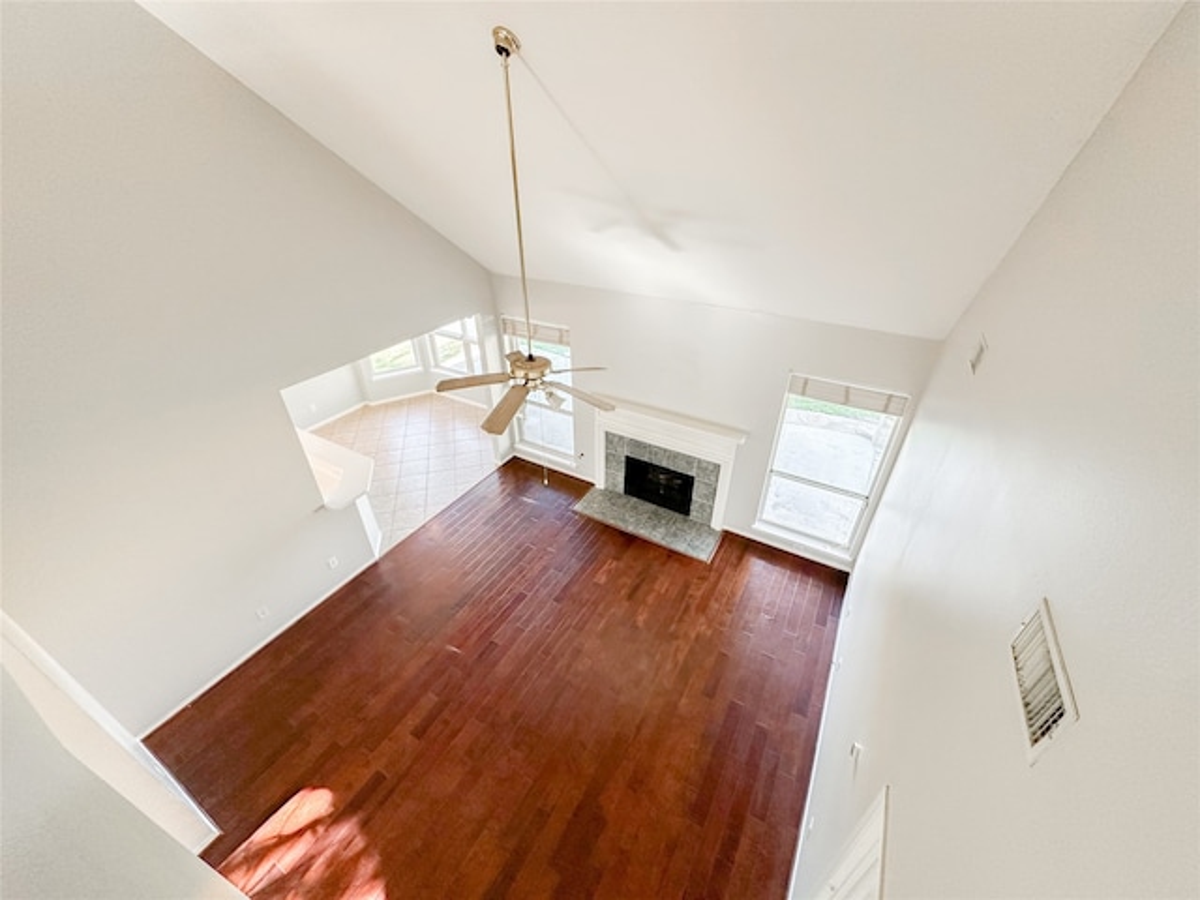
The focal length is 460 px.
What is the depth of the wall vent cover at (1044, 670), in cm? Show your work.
Edge pixels: (1045, 599), (1031, 761)
Actual size: about 34.4 cm
Size in pixels = sqrt((1045 - 1031)^2 + (761 - 599)^2) = 163 px
Depth = focal length * actual size / size in pixels = 460 * 34.4 / 163 = 97.1 cm
